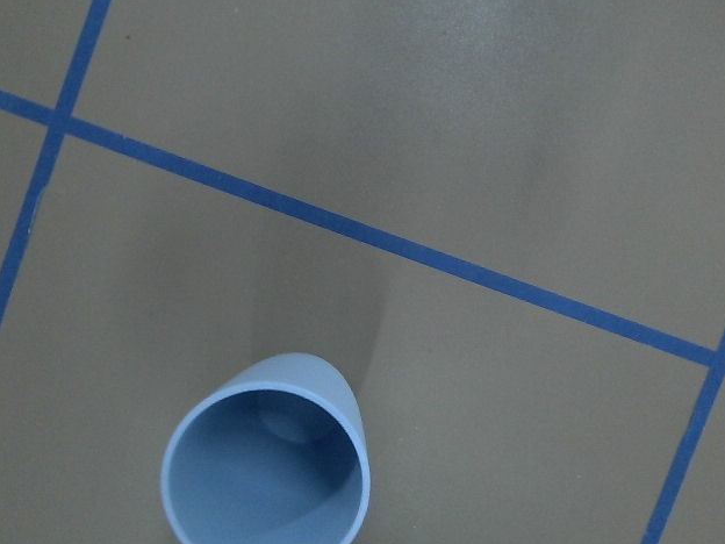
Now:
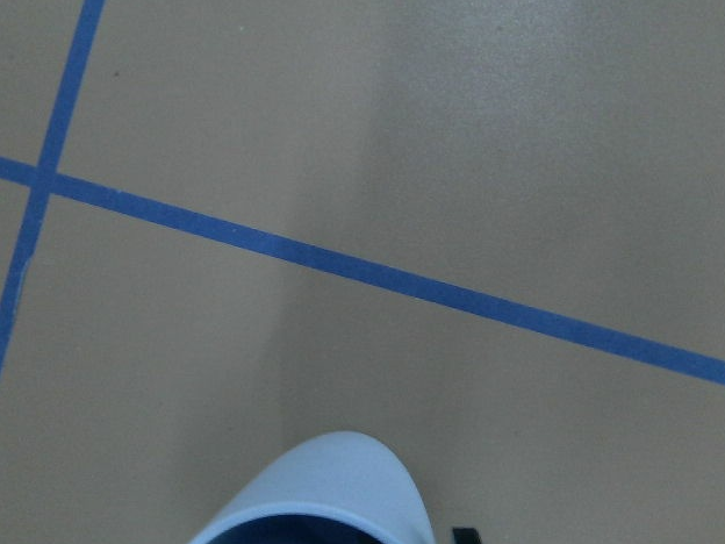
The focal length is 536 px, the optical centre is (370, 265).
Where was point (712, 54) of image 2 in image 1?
[603, 70]
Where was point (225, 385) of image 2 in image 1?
[206, 300]
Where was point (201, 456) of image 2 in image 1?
[182, 355]
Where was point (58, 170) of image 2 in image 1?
[73, 114]
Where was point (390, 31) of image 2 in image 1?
[357, 26]
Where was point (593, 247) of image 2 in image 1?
[500, 212]
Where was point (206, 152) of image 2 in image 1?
[200, 111]
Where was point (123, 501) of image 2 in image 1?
[116, 388]
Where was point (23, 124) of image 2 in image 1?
[44, 73]
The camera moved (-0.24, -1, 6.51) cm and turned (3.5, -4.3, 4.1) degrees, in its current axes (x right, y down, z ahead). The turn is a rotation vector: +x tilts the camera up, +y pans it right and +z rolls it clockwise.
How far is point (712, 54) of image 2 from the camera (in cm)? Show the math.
Same point in image 1: (603, 70)
Lens distortion: small
With the camera's turn undone = (603, 70) rotated by (-3.5, 4.3, -4.1) degrees = (633, 83)
Disparity in x = 633 − 712 = -79 px
Pixels from centre = 633 − 370 = 263 px
Depth = (focal length × move right − pixels from centre × move ahead) / disparity = (536 × (-0.24) − 263 × 6.51) / (-79) = (-128.64 − 1712.13) / (-79) = -1840.77 / (-79) = 23.3 cm
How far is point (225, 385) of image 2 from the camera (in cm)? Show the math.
Same point in image 1: (206, 300)
Lens distortion: small
With the camera's turn undone = (206, 300) rotated by (-3.5, 4.3, -4.1) degrees = (252, 342)
Disparity in y = 342 − 385 = -43 px
Pixels from centre = 342 − 265 = 77 px
Depth = (focal length × move down − pixels from centre × move ahead) / disparity = (536 × (-1) − 77 × 6.51) / (-43) = (-536 − 501.27) / (-43) = -1037.27 / (-43) = 24.1 cm
